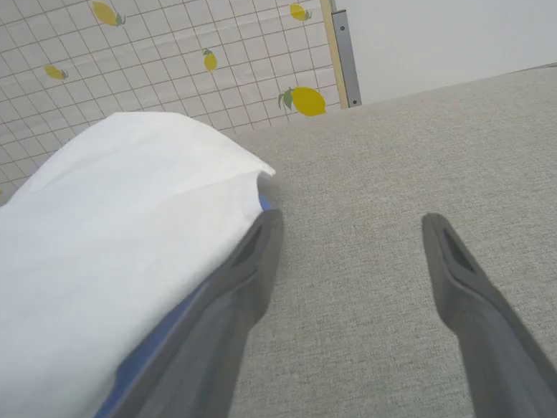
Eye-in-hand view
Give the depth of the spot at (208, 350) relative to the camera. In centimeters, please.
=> Around 7.0cm.
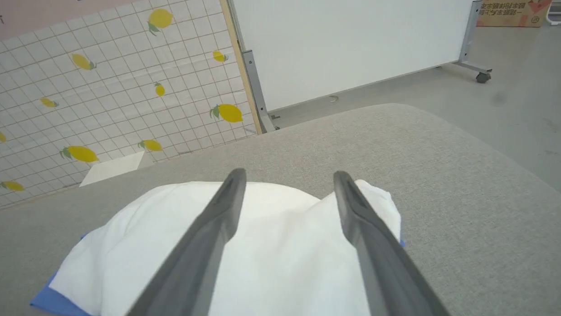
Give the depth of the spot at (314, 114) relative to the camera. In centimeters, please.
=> Around 116.9cm.
